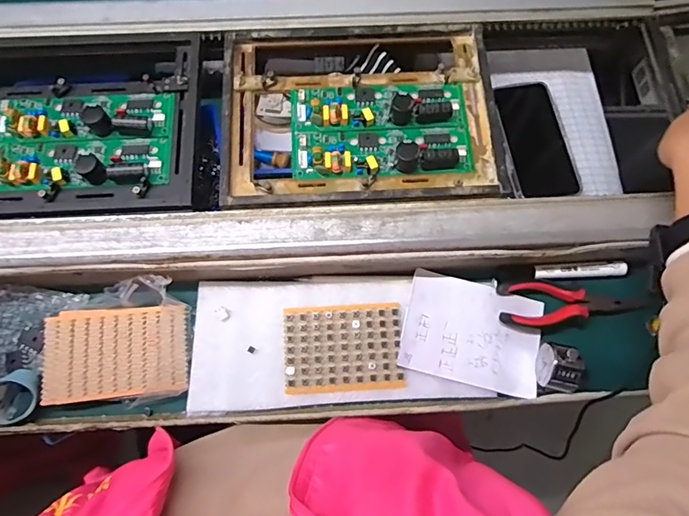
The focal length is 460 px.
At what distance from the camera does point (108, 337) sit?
477 mm

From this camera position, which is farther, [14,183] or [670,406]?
[14,183]

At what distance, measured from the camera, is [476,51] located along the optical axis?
0.53 m

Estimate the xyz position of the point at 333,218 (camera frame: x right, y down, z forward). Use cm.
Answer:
(-1.1, -4.0, 46.1)

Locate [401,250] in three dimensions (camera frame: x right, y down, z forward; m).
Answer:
(0.057, -0.008, 0.454)

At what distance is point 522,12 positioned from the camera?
0.56 m

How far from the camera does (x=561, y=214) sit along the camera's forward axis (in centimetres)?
45.8

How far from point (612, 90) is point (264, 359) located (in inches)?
51.97

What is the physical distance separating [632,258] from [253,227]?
1.334ft

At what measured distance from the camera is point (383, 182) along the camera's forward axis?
48.4 centimetres

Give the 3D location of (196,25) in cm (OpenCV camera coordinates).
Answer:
(-17.4, -27.3, 53.8)

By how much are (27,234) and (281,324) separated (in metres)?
0.27

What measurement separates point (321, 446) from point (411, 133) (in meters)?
0.34

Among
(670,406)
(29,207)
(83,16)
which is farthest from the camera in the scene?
(83,16)

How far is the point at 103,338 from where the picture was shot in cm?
47.6

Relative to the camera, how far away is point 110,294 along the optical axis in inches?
18.96

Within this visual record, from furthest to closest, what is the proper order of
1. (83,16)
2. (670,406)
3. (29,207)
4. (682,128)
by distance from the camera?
(83,16), (29,207), (682,128), (670,406)

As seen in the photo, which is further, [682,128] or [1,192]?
[1,192]

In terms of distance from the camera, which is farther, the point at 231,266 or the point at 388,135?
the point at 388,135

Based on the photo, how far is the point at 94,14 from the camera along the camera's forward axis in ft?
1.75

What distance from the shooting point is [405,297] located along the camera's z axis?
48.8 cm

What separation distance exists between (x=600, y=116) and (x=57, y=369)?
731 mm

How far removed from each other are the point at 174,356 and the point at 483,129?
413 mm
